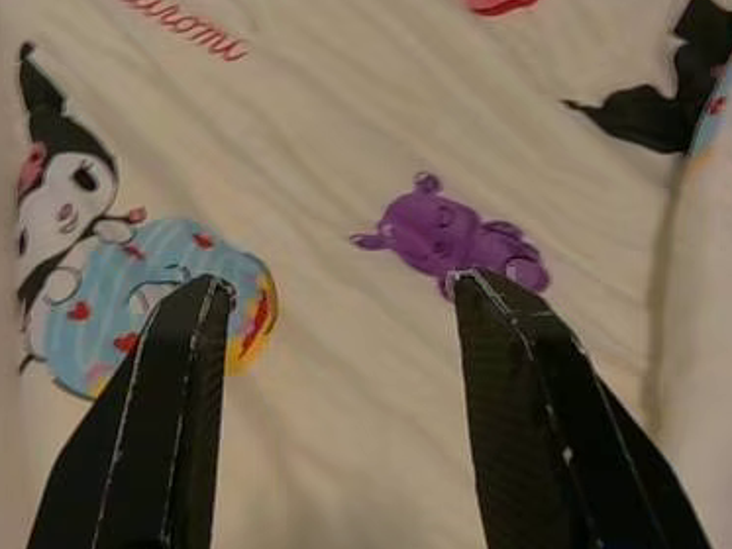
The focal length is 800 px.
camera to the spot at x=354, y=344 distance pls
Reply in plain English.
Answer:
Its depth is about 18.1 in.
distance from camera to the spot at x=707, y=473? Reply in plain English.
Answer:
Estimated at 14.6 in.
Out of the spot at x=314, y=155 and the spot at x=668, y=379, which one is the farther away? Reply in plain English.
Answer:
The spot at x=314, y=155.
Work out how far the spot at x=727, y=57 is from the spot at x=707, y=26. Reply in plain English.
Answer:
Estimated: 1.6 in.
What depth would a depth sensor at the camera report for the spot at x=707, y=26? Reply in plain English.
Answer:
23.0 in or so.
